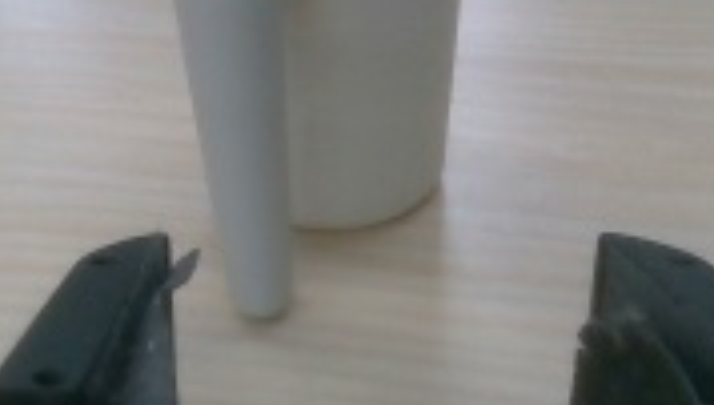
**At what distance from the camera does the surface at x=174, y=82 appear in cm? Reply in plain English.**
The distance between the camera and the surface at x=174, y=82 comes out to 33.5 cm.

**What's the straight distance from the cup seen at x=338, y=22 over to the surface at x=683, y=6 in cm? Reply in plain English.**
The vector from the cup seen at x=338, y=22 to the surface at x=683, y=6 has a length of 22.5 cm.

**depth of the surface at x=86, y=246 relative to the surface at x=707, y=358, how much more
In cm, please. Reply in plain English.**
Compared with the surface at x=707, y=358, the surface at x=86, y=246 is farther from the lens by 17.9 cm.

